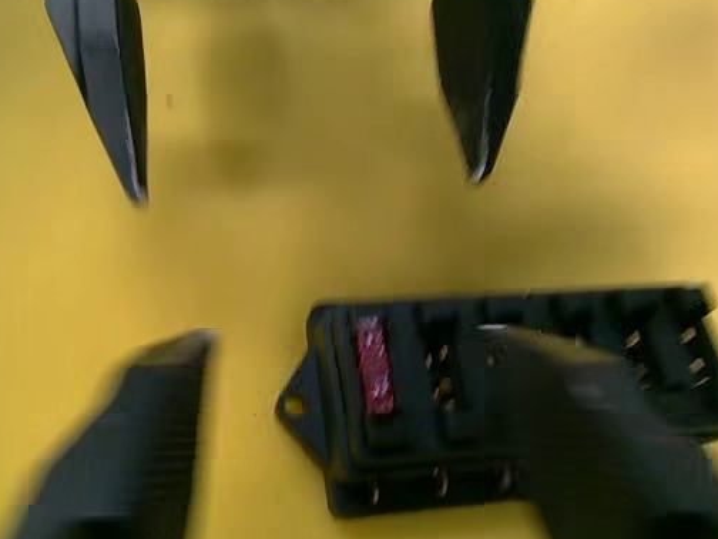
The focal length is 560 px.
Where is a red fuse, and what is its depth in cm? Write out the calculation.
Pixel: (369, 328)
Opposite edges: (366, 317), (381, 415)
Size in the image = sqrt((381 - 366)^2 + (415 - 317)^2) = 99 px
Physical size ≈ 2.3 cm
Distance = focal length * physical size / size in the image = 560 * 2.3 / 99 = 13.0 cm
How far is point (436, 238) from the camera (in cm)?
15.7
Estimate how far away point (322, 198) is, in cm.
16.0
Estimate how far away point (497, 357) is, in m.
0.116
